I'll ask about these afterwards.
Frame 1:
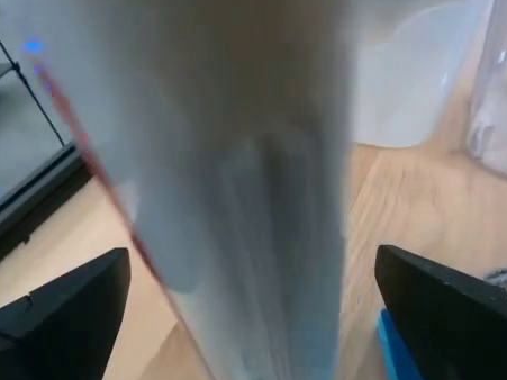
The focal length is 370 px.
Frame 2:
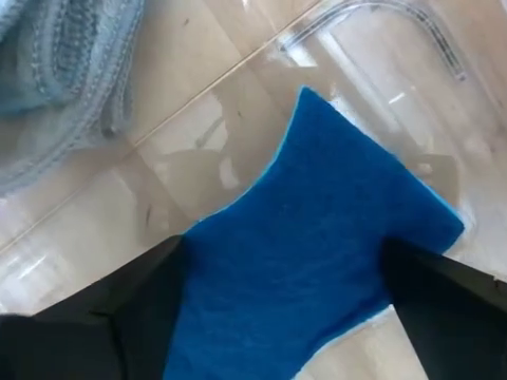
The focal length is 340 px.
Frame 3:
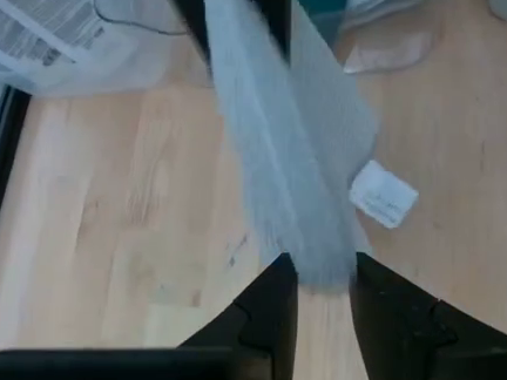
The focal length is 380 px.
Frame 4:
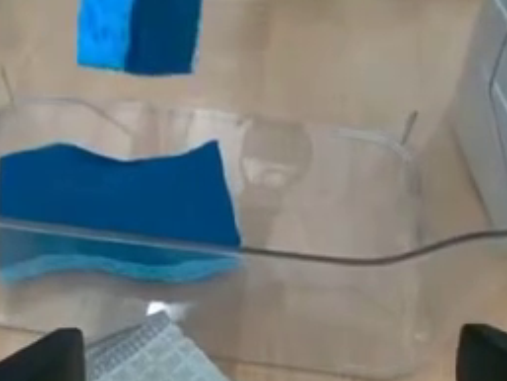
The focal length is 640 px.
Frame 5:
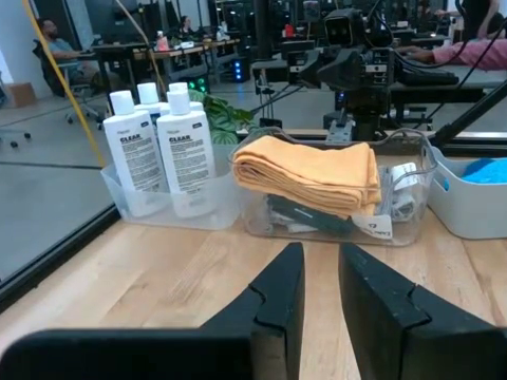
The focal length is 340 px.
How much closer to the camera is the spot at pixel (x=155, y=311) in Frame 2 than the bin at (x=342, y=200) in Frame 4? 9.6 in.
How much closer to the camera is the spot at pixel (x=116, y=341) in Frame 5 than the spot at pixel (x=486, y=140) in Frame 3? 8.9 in.
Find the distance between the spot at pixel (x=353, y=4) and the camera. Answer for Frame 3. 12.2 in.
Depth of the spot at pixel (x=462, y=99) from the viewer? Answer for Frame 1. 9.6 in.
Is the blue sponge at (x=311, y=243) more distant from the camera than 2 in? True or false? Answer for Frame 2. True.
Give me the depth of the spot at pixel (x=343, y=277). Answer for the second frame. 4.2 in.
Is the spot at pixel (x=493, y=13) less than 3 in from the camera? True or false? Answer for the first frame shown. False.
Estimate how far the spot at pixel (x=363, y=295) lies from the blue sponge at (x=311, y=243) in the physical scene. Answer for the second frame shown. 1.0 in.
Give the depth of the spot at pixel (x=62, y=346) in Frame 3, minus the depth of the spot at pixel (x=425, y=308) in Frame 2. 10.5 in.
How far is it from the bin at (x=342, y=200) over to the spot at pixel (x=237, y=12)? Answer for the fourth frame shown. 6.1 in.
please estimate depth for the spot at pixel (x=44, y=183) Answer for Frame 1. 8.0 in.
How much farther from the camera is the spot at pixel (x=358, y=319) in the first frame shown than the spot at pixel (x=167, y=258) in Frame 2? 2.5 in.
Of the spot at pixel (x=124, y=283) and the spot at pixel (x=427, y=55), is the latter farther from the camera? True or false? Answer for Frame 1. True.
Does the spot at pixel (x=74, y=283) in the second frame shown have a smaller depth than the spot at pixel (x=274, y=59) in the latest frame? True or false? True.
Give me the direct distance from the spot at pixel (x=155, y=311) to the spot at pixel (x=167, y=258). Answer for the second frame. 0.5 in.
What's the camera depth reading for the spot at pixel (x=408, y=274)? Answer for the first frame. 3.7 in.
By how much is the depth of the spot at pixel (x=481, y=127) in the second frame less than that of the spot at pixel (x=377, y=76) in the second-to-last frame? 10.9 in.
